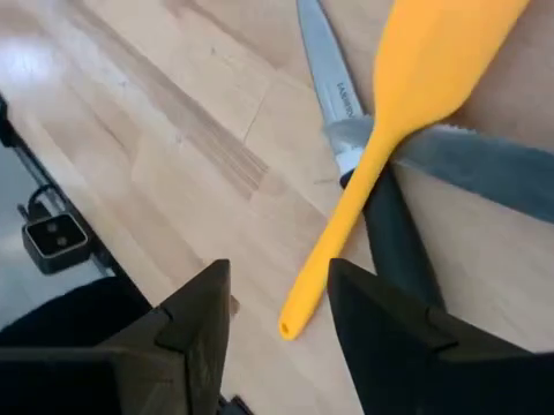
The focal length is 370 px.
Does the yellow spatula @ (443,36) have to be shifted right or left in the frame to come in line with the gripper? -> left
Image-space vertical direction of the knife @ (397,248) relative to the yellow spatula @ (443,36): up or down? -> down
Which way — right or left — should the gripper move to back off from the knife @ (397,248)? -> left
